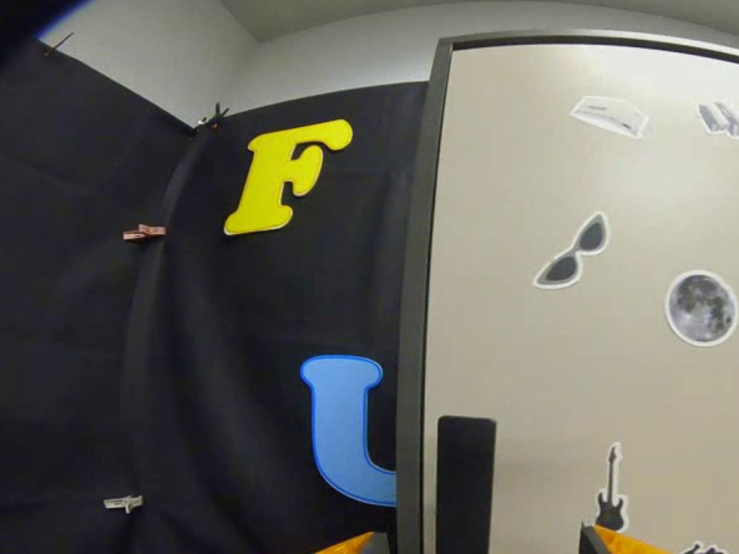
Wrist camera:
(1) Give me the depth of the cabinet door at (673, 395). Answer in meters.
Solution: 0.144 meters
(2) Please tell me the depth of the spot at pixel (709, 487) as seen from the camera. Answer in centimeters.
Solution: 11.8 centimeters
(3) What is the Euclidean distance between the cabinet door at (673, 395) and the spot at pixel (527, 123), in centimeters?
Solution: 19.9 centimeters
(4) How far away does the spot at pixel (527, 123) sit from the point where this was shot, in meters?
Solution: 0.226 meters
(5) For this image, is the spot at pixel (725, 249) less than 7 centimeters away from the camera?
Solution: nope
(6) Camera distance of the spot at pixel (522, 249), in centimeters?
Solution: 20.2 centimeters
